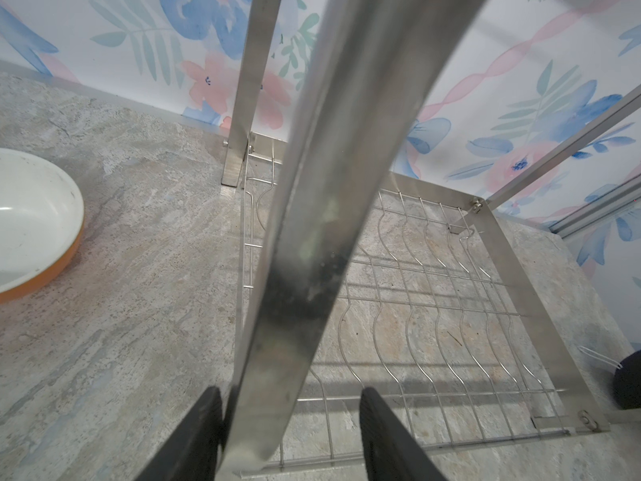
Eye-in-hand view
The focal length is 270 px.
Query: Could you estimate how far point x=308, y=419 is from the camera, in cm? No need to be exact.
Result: 23 centimetres
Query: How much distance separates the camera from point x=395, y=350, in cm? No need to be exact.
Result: 31 centimetres
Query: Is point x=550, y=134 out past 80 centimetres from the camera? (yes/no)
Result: no
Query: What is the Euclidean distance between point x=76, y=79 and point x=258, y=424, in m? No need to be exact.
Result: 0.47 metres
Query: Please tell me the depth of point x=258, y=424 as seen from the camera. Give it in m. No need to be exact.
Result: 0.08 metres
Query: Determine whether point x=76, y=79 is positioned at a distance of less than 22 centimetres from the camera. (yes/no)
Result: no
